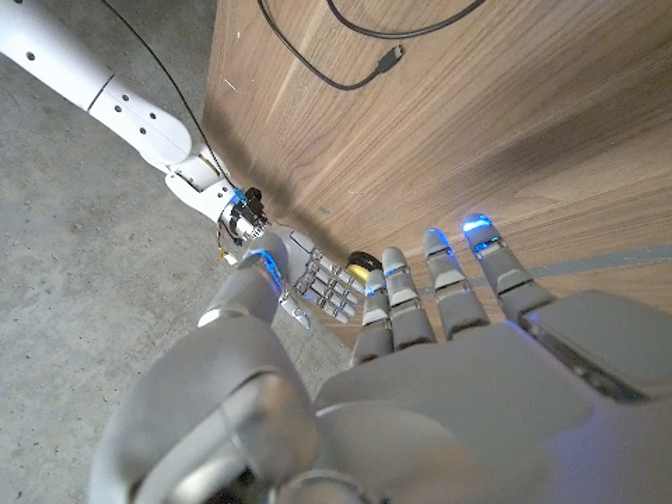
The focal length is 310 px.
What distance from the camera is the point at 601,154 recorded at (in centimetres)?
25.7

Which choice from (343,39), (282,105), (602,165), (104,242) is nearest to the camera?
(602,165)

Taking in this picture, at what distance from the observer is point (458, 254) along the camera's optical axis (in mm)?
429

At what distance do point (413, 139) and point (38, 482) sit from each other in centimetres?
96.9

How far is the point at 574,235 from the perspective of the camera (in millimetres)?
316

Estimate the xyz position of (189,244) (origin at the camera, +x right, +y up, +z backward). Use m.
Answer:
(-0.414, 0.019, -0.874)

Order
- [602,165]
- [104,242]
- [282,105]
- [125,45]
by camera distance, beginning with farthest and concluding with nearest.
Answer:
1. [125,45]
2. [104,242]
3. [282,105]
4. [602,165]

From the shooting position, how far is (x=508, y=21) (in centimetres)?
23.5

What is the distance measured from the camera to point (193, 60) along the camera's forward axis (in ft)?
3.252

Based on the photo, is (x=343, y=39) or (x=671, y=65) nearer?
(x=671, y=65)

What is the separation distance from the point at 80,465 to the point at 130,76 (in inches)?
36.49

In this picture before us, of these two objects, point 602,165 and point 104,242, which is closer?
point 602,165

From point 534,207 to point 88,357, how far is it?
924 millimetres

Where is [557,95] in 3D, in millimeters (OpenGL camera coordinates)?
(171, 110, -247)

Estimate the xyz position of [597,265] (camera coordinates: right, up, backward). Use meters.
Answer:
(0.270, -0.013, -0.324)

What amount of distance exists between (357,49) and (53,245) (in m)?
0.820

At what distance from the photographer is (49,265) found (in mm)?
716

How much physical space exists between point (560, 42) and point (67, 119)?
102.0 cm

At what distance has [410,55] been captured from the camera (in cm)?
29.0

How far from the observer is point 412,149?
35.7cm

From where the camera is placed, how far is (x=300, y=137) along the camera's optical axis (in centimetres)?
45.3

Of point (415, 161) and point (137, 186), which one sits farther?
point (137, 186)

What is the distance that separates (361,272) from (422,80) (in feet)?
1.036
